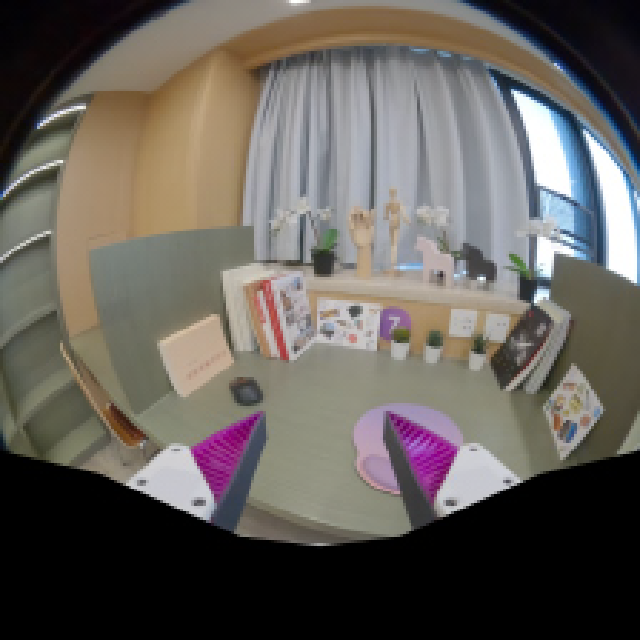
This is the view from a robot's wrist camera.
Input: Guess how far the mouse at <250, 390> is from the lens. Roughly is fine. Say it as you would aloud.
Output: five hundred forty-nine millimetres
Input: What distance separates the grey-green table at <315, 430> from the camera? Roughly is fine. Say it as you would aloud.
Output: four hundred seventy-five millimetres
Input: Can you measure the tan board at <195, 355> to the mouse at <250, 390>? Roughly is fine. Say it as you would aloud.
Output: one hundred ninety-one millimetres
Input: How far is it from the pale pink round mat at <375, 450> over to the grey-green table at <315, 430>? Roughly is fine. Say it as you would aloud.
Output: one hundred thirty millimetres
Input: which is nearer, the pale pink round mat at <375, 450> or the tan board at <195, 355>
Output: the pale pink round mat
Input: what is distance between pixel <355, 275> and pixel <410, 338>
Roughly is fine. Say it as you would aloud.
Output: two hundred ninety-five millimetres
